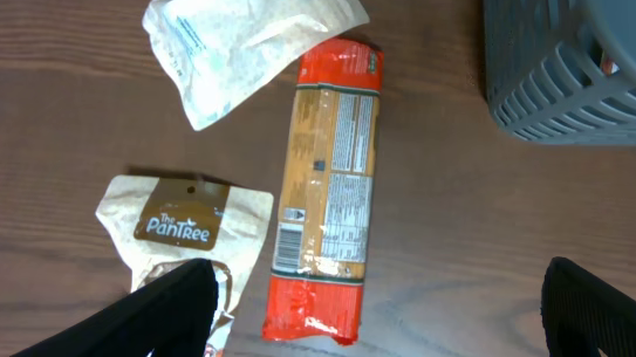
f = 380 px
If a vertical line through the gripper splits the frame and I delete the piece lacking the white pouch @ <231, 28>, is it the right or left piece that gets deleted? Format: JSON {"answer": "right"}
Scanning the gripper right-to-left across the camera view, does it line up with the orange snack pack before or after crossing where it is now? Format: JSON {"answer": "after"}
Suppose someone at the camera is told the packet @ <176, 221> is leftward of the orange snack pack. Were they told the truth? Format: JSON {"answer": "yes"}
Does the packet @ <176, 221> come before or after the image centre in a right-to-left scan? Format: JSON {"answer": "after"}
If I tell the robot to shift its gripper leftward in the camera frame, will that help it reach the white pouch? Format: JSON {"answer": "yes"}
